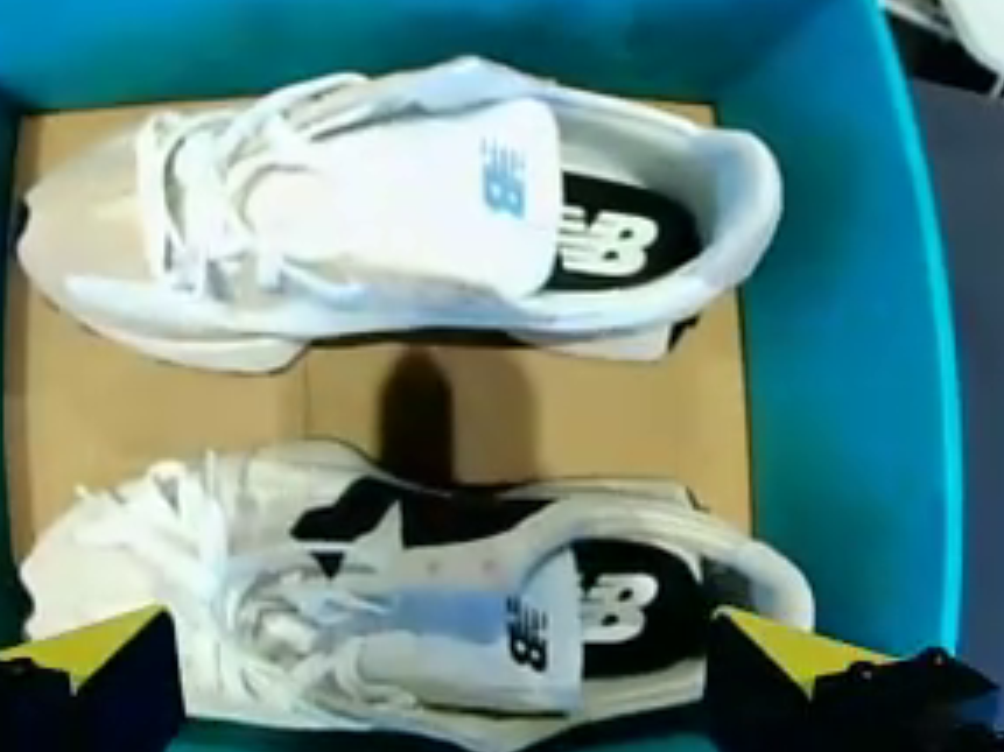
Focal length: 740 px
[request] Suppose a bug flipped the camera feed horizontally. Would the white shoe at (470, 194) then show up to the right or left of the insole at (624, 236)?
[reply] right
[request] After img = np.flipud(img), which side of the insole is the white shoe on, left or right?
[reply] left
